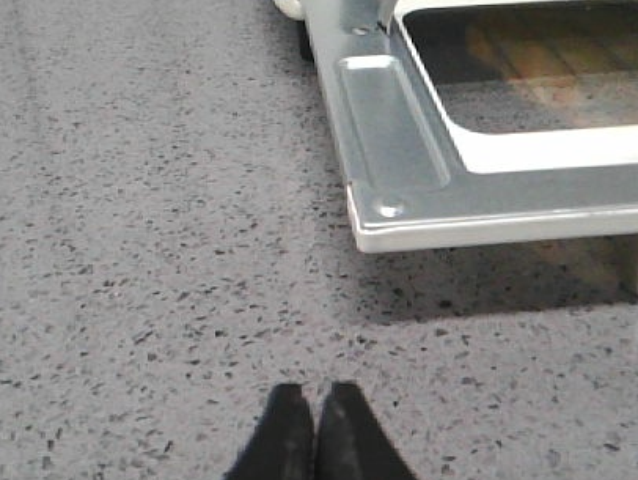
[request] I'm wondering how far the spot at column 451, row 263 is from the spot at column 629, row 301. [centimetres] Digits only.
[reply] 4.6
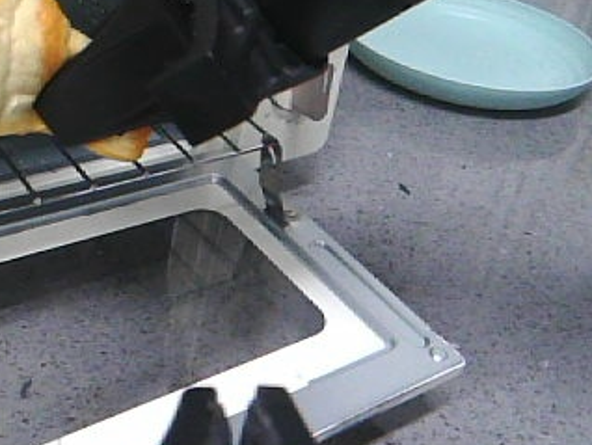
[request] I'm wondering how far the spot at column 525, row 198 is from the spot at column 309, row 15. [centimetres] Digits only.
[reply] 30.0
